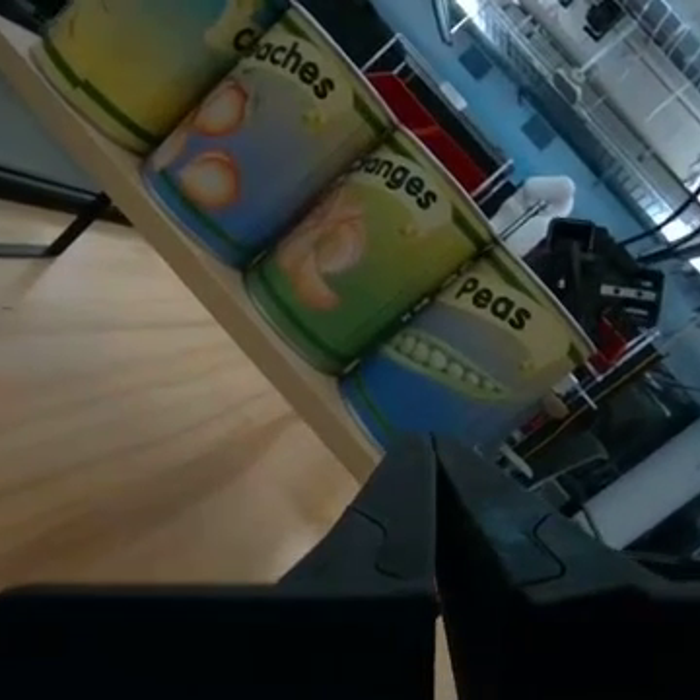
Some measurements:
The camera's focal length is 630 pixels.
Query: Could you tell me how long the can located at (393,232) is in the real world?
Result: 0.10m.
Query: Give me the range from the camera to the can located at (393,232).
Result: 0.26m.
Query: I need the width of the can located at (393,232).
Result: 0.06m.
